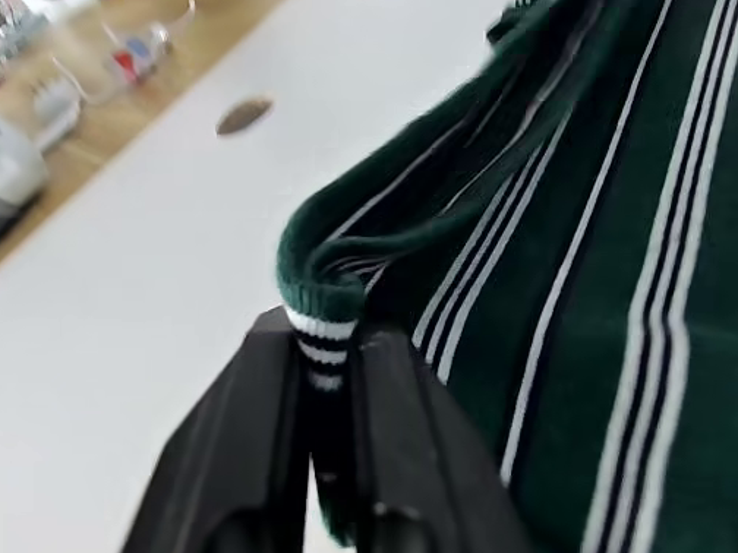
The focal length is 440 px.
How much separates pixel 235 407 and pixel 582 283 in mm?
100

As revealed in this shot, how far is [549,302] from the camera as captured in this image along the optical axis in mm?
123

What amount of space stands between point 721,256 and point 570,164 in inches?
1.90

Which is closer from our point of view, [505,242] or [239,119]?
[505,242]

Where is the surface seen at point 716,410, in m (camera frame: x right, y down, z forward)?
(0.082, 0.032, 0.109)

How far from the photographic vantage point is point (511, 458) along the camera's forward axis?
108mm

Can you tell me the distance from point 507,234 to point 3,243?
1.356 ft

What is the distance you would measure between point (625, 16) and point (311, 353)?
19.0 centimetres

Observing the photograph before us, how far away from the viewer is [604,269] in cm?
12.4

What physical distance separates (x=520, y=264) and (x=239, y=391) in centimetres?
9.4

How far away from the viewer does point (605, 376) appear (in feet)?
0.392

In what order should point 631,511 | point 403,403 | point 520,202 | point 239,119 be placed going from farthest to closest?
point 239,119 → point 520,202 → point 631,511 → point 403,403

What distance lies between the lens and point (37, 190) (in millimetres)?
373

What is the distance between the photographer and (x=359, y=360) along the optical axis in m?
0.070

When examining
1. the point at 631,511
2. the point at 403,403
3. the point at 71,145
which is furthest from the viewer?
the point at 71,145

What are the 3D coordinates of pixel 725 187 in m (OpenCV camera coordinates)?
(0.105, -0.026, 0.138)

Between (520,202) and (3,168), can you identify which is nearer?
(520,202)

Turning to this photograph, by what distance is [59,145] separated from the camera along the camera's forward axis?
46.9 cm

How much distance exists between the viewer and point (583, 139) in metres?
0.151

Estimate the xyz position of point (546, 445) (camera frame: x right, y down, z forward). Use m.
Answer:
(0.045, 0.043, 0.114)

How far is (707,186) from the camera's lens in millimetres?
140

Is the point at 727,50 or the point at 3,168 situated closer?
the point at 727,50

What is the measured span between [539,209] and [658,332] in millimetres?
46
